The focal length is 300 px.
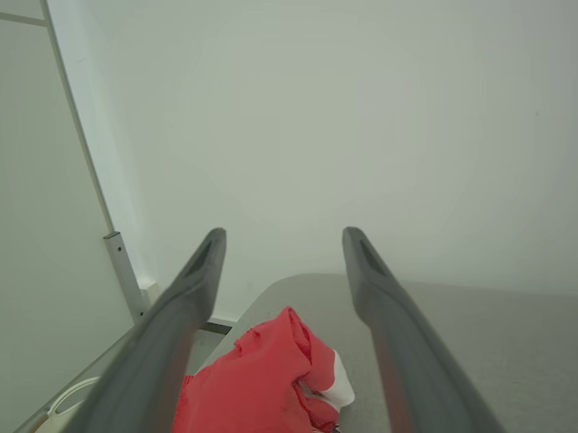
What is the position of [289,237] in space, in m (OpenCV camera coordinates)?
(0.003, 0.053, 0.714)

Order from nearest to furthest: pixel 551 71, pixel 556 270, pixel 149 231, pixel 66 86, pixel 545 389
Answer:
1. pixel 545 389
2. pixel 551 71
3. pixel 556 270
4. pixel 66 86
5. pixel 149 231

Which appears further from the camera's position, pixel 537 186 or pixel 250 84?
pixel 250 84

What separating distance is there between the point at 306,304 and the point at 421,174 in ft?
1.085

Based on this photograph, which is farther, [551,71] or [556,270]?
[556,270]

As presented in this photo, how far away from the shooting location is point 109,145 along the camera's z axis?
837 millimetres

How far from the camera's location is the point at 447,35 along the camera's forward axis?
486mm

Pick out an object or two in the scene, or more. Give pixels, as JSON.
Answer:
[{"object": "garment", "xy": [262, 385]}]

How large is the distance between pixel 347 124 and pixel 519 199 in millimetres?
338

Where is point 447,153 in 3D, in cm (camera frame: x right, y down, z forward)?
(28.8, -11.6, 53.7)

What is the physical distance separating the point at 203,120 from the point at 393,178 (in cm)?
45.6

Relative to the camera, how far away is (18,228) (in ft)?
2.003

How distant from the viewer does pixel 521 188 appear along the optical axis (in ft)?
1.665

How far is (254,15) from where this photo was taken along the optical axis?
0.587 m

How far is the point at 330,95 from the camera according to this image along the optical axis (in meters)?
0.584

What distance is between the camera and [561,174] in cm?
48.0

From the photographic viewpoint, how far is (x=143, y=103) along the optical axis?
0.755 meters

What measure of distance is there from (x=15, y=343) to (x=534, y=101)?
3.718 feet
